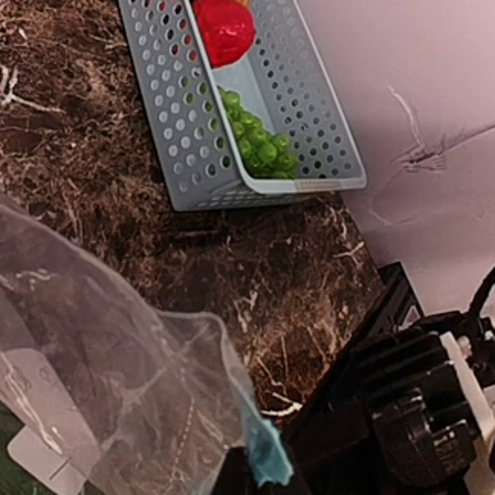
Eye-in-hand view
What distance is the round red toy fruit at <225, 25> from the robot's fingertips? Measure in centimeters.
42.0cm.
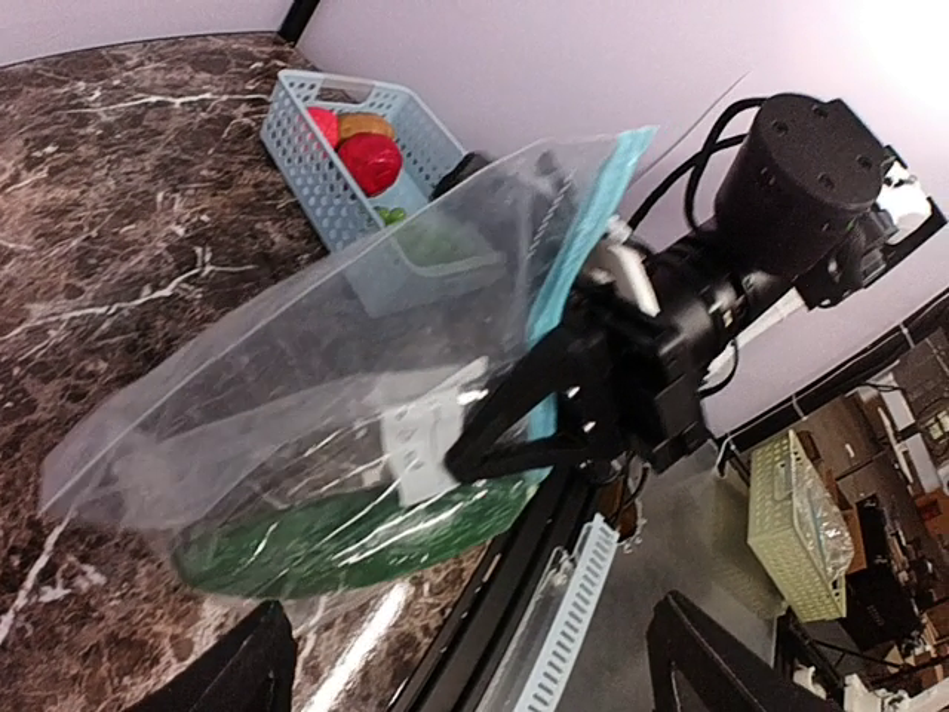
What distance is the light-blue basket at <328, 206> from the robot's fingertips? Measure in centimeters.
43.0cm.
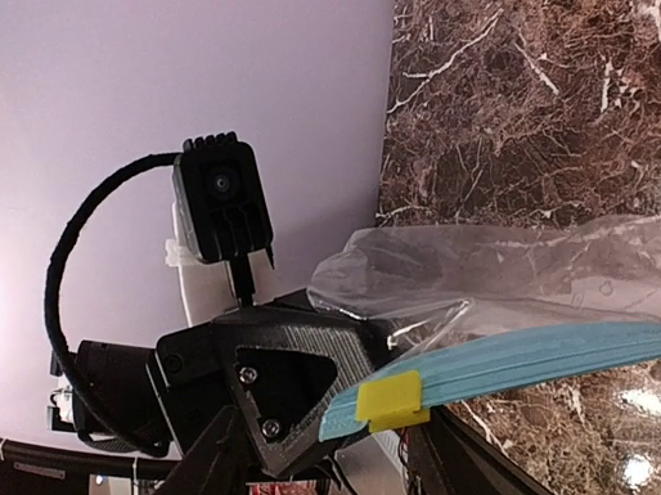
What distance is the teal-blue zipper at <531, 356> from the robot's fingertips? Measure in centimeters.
4.9cm.
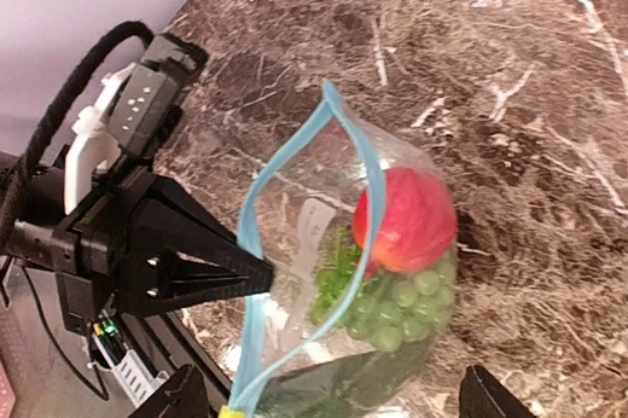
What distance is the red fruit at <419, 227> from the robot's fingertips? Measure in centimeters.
17.9cm.
